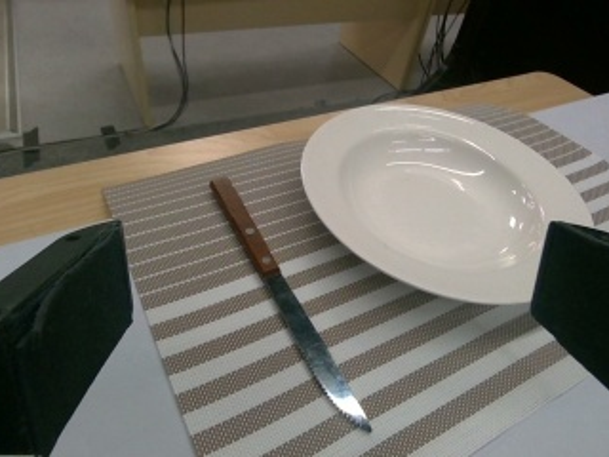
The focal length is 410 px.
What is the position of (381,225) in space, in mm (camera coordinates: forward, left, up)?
(312, -57, 2)

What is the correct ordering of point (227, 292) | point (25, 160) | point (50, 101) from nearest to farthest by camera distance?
point (227, 292) < point (25, 160) < point (50, 101)

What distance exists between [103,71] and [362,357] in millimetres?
1923

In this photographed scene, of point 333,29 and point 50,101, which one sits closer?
point 50,101

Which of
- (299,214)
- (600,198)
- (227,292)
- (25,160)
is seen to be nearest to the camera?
(227,292)

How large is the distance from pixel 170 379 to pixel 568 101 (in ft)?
1.95

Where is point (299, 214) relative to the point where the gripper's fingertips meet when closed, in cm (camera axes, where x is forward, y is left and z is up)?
(20.8, 0.9, 1.3)

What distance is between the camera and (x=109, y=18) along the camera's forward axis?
6.977 feet

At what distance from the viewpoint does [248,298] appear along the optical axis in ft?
0.85

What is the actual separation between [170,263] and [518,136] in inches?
14.94

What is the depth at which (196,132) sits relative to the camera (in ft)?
4.89

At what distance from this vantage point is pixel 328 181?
0.30 metres

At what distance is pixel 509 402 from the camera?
0.775 feet

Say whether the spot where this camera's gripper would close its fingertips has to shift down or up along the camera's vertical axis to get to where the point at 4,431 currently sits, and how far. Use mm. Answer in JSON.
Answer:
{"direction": "down", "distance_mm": 27}

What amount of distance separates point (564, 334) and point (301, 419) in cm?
15.7

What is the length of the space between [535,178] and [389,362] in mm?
205

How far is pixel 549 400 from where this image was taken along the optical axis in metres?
0.24

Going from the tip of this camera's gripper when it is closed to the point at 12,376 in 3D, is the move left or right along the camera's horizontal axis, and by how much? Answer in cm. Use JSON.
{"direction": "left", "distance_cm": 4.5}

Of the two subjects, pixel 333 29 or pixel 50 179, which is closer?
pixel 50 179

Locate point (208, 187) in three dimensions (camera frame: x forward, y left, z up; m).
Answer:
(0.331, 0.078, 0.033)

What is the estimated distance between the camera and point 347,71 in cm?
207.8

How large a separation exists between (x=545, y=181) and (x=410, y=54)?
68.34 inches

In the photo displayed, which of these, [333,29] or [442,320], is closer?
[442,320]

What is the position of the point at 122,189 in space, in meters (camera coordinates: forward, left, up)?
(0.334, 0.150, 0.032)

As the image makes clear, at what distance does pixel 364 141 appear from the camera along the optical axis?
1.157 ft

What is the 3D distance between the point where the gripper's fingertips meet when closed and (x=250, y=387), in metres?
0.14

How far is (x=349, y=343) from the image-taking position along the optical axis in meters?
0.25
